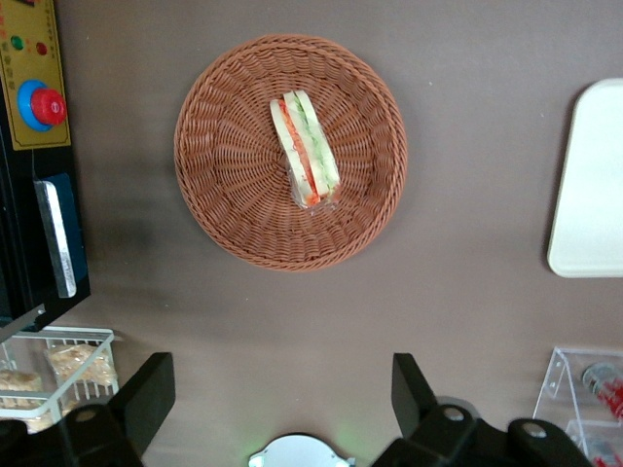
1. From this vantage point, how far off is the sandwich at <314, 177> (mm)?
410 millimetres
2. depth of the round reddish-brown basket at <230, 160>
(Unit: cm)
51.5 centimetres
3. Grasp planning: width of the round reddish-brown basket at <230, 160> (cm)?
28.7 centimetres
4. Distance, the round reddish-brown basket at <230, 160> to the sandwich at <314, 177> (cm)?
16.2 centimetres
